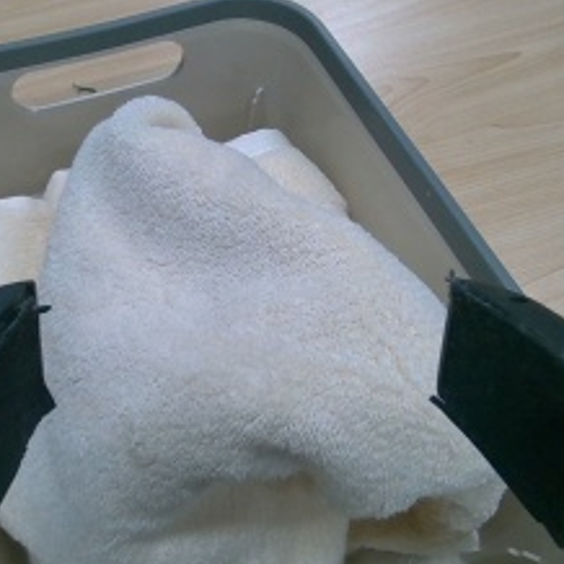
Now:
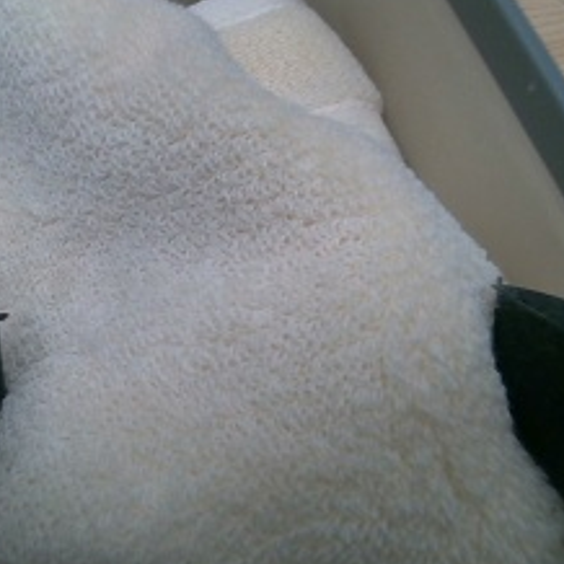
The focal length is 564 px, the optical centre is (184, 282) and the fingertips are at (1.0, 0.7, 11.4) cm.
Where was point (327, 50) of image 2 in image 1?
[310, 173]
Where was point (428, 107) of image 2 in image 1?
[375, 209]
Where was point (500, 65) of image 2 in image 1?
[412, 183]
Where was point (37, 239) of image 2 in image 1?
[154, 274]
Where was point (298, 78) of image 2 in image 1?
[293, 191]
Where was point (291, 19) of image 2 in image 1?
[285, 154]
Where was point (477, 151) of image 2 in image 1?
[406, 235]
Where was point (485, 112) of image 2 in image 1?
[407, 211]
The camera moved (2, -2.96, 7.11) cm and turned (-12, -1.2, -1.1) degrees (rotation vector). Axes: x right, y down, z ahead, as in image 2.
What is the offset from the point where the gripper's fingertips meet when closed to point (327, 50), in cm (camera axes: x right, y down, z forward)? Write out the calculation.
Match in image 1: (310, 173)
Lens distortion: small
Without the rotation = (310, 173) rotated by (12, 1.2, 1.1) degrees = (335, 45)
Disparity in x = 335 - 327 = 8 px, too small to triangulate
Depth by eye: about 17.4 cm
Right of the camera = (x - centre x) * depth / focal length = (327 - 184) * 17.4 / 564 = 4.4 cm
Down from the camera = (y - centre y) * depth / focal length = (50 - 282) * 17.4 / 564 = -7.2 cm
From the fingertips = (right, down, depth) - fingertips = (4.4, -7.2, 17.4) - (1.0, 0.7, 11.4) = (3.4, -7.9, 6.0) cm
Between the fingers? no
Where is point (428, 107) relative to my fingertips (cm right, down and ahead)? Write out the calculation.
Match in image 1: (375, 209)
Lens distortion: small
Without the rotation = (375, 209) rotated by (12, 1.2, 1.1) degrees = (401, 87)
Disparity in x = 401 - 428 = -27 px
Pixels from centre = 401 - 184 = 217 px
Depth = (focal length * move right - pixels from centre * move ahead) / disparity = (564 * 2 - 217 * 7.11) / (-27) = (1128 - 1542.87) / (-27) = -414.87 / (-27) = 15.4 cm
Right of the camera = (x - centre x) * depth / focal length = (428 - 184) * 15.4 / 564 = 6.7 cm
Down from the camera = (y - centre y) * depth / focal length = (107 - 282) * 15.4 / 564 = -4.8 cm
From the fingertips = (right, down, depth) - fingertips = (6.7, -4.8, 15.4) - (1.0, 0.7, 11.4) = (5.7, -5.5, 4.0) cm
Between the fingers? no
